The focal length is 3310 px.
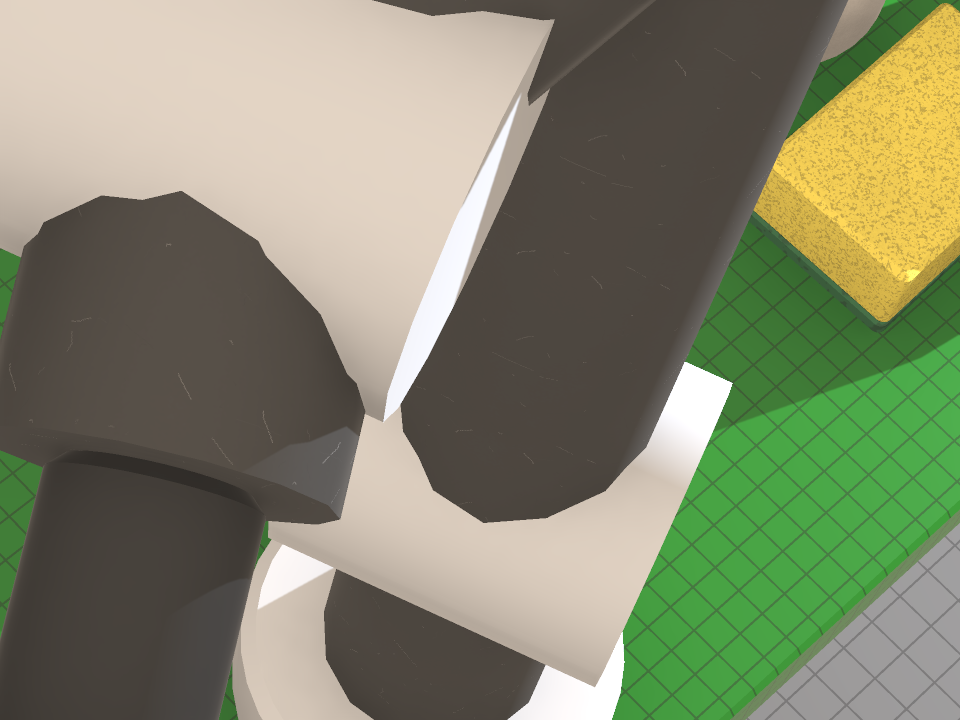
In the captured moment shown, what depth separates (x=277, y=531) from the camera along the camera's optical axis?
83.7 cm

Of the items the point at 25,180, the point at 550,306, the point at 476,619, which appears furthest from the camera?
the point at 476,619

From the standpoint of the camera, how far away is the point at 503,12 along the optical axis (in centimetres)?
56.4

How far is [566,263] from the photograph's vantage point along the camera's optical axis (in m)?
0.71

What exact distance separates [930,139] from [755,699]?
0.19 meters

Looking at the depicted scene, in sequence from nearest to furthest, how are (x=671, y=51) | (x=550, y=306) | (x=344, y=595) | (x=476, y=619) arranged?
(x=671, y=51)
(x=550, y=306)
(x=476, y=619)
(x=344, y=595)

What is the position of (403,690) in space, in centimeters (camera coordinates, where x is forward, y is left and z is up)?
(90.6, 2.1, -9.0)

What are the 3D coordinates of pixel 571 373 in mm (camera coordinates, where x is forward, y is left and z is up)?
(744, -21, -3)

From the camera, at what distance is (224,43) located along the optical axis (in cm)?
55.5

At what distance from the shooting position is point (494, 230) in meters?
0.71

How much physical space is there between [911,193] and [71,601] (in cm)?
53.4

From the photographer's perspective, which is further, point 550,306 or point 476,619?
point 476,619

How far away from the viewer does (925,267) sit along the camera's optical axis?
1.03 metres

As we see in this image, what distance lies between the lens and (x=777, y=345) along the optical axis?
105.2 centimetres

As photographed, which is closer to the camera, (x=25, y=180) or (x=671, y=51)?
(x=25, y=180)

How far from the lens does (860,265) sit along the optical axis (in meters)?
1.04

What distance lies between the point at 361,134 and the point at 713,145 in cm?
13.0

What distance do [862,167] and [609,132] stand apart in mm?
394

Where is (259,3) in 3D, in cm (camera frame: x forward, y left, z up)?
(55.6, 3.7, 6.0)

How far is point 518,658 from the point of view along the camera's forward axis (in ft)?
2.92

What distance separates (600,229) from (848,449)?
363 millimetres

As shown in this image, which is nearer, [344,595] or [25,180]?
[25,180]

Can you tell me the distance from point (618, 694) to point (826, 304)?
17.3 centimetres
